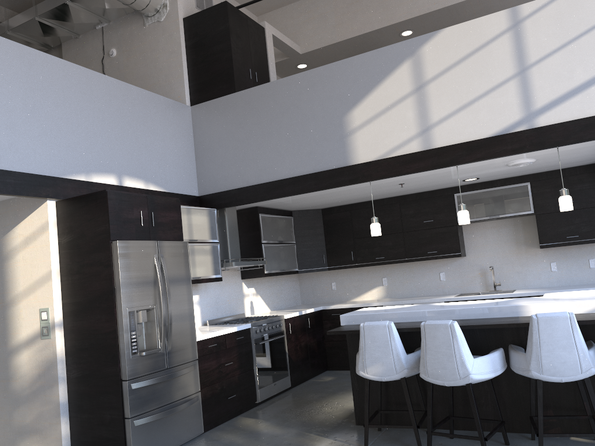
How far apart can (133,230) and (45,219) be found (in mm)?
757

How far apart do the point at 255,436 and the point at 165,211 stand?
84.4 inches

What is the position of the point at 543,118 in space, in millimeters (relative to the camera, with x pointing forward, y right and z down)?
(4389, 2096, -956)

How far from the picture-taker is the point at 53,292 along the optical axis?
427 cm

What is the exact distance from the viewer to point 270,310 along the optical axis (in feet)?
23.7

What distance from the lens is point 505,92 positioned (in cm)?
454

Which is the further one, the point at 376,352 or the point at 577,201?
the point at 577,201

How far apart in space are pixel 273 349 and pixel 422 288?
2.43m

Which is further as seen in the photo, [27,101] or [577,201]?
[577,201]

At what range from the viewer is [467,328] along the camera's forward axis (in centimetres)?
370

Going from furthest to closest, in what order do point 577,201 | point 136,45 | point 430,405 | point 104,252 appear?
point 136,45 > point 577,201 > point 104,252 > point 430,405

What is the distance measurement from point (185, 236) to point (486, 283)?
3975mm

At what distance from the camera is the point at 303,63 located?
8.02m

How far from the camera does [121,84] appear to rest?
5.24 metres

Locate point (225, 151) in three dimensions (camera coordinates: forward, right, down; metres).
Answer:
(5.95, -0.83, -0.92)

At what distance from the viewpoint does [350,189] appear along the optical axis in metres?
6.00

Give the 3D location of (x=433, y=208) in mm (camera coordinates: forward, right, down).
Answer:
(6787, 1795, -300)

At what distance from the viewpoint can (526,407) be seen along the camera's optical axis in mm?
3865

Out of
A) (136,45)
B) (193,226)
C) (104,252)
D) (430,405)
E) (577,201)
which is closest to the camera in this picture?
(430,405)

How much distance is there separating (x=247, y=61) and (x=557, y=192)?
404 centimetres

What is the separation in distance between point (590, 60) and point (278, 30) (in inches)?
163

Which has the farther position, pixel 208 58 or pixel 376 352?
pixel 208 58

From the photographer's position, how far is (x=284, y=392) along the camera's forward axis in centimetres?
603
